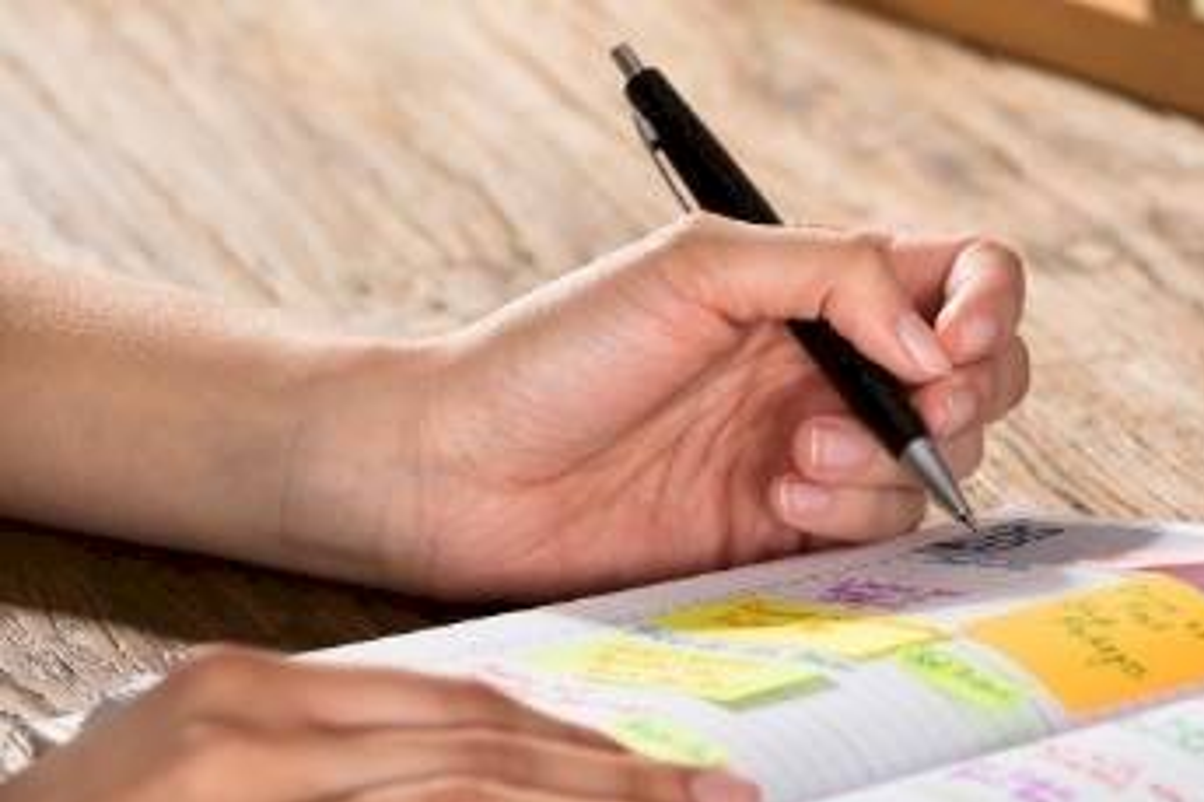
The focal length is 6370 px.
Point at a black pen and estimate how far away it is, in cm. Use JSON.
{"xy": [754, 208], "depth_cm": 127.9}
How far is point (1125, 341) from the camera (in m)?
1.39
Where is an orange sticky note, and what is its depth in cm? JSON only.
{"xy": [1125, 642], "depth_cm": 115.0}
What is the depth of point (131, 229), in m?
1.45
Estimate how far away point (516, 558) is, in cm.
122.9
